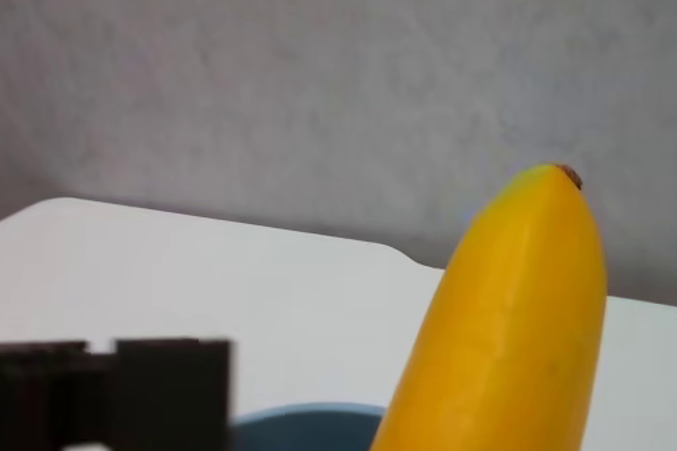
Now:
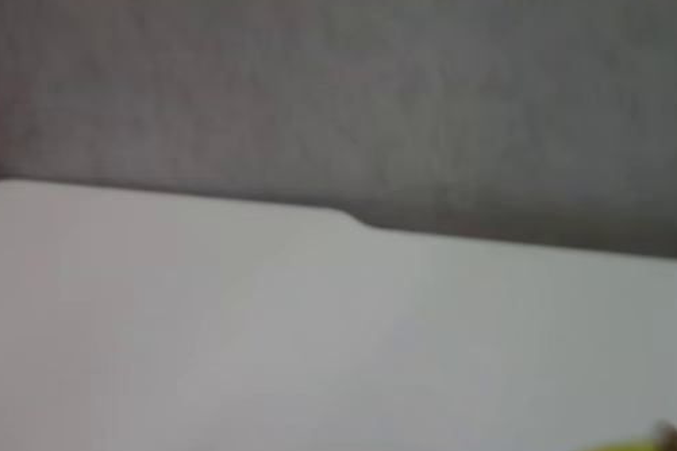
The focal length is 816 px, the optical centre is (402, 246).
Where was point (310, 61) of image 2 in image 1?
[367, 101]
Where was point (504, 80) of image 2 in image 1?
[560, 130]
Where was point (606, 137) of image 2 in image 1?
[659, 190]
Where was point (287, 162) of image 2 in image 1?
[338, 196]
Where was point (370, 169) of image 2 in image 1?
[421, 207]
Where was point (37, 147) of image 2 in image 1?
[91, 168]
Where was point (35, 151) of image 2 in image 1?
[89, 172]
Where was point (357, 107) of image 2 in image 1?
[411, 148]
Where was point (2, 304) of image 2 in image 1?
[60, 328]
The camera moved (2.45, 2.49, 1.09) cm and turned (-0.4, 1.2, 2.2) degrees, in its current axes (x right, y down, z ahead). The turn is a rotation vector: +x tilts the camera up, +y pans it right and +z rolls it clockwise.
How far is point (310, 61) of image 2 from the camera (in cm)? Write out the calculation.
Match in image 1: (367, 101)
Lens distortion: small
Without the rotation = (367, 101) rotated by (0.4, -1.2, -2.2) degrees = (344, 97)
Parallax in y = 97 - 61 = 36 px
Pixels from centre = 97 - 246 = -149 px
Depth = (focal length * move down - pixels from centre * move ahead) / parallax = (816 * 2.49 - (-149) * 1.09) / 36 = (2031.84 - (-162.41)) / 36 = 2194.25 / 36 = 61.0 cm
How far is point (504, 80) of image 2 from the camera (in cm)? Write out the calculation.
Match in image 1: (560, 130)
Lens distortion: small
Without the rotation = (560, 130) rotated by (0.4, -1.2, -2.2) degrees = (538, 119)
Parallax in y = 119 - 80 = 39 px
Pixels from centre = 119 - 246 = -127 px
Depth = (focal length * move down - pixels from centre * move ahead) / parallax = (816 * 2.49 - (-127) * 1.09) / 39 = (2031.84 - (-138.43)) / 39 = 2170.27 / 39 = 55.6 cm
